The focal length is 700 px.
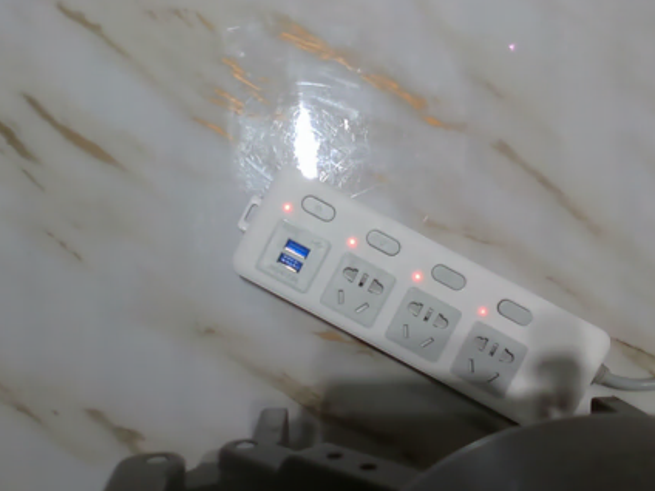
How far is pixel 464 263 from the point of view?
40.0 centimetres

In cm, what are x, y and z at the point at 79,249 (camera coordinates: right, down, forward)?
(-15.2, 0.2, 42.6)

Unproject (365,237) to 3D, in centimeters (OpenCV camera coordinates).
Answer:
(2.2, -0.5, 39.9)

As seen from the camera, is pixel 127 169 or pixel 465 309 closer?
pixel 465 309

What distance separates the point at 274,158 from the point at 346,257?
3.15 inches

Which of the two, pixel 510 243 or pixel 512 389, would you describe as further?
pixel 510 243

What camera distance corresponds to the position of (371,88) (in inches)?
16.90

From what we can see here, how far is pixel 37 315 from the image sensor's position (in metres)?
0.426

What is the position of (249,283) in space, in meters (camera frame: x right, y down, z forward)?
(-0.048, 0.023, 0.427)

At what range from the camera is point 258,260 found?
1.306 ft

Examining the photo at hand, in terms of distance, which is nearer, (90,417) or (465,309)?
(465,309)

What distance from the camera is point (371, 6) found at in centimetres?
43.0

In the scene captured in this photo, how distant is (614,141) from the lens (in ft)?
1.411

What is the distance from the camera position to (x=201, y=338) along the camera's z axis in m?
0.427

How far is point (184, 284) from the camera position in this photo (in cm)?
42.7

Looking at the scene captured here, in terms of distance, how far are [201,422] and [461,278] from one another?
18.0cm

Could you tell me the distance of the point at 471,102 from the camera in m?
0.430

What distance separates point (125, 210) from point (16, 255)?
2.84 inches

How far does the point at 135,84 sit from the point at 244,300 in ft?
0.485

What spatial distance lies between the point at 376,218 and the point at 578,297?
13.7cm

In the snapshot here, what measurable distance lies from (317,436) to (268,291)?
0.094m
